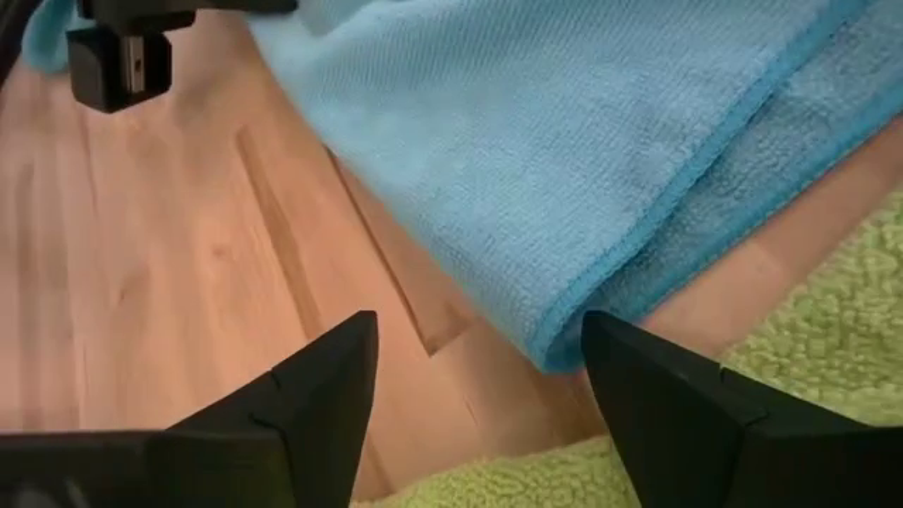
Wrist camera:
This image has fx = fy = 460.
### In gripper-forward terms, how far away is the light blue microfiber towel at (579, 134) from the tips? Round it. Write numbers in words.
One inch

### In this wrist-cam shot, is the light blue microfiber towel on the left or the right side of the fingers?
Right

